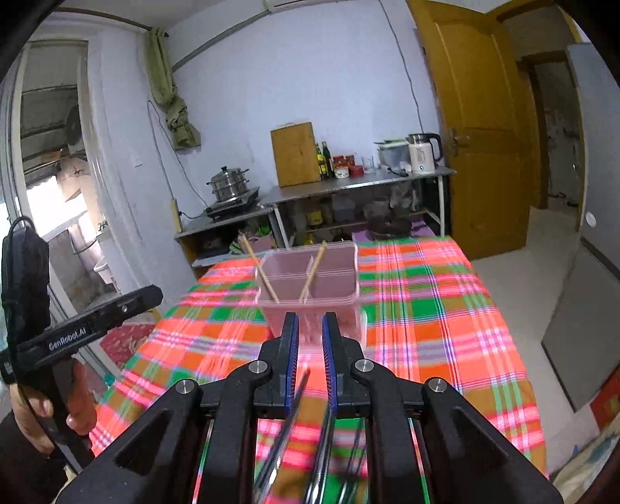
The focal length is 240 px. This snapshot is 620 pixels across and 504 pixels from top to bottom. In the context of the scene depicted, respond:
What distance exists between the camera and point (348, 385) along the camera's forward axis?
0.072 m

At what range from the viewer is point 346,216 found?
5.479 feet

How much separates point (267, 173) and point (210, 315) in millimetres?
1444

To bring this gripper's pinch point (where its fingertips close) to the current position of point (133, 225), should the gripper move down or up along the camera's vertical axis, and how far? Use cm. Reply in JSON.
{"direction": "up", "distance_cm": 24.0}

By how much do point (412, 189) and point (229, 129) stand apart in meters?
1.421

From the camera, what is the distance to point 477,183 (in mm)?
1236

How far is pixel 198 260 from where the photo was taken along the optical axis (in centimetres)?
162.0

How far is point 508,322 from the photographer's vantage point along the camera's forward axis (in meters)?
0.956

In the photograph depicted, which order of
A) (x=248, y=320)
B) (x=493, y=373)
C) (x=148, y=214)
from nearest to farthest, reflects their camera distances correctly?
(x=493, y=373), (x=248, y=320), (x=148, y=214)

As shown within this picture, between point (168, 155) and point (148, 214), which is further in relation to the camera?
point (168, 155)

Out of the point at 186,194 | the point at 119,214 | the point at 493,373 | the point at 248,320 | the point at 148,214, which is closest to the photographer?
the point at 493,373

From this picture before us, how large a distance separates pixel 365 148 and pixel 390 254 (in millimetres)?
1270

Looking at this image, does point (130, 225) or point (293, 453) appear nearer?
point (293, 453)

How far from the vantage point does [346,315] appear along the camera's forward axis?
0.309 metres

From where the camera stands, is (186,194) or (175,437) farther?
(186,194)

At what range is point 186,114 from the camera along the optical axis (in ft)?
4.744

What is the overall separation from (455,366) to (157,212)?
1635mm

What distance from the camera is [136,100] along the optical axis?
100.2 cm

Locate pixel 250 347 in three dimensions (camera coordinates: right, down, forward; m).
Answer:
(-0.103, 0.156, 0.395)

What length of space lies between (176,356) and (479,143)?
181.8cm

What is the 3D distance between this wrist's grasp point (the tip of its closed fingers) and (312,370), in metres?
0.237

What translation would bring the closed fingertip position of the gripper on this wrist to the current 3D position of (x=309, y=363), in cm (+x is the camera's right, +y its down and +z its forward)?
(0.1, 12.2, 21.3)

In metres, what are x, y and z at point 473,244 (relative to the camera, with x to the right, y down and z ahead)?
(1.213, -0.113, 1.446)

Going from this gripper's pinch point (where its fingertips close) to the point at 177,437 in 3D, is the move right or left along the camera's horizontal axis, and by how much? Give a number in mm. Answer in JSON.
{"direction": "left", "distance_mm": 36}

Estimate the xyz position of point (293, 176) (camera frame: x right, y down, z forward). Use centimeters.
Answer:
(-10.8, -60.6, 165.0)

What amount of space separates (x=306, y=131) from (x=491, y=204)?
1418 millimetres

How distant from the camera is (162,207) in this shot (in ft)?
4.407
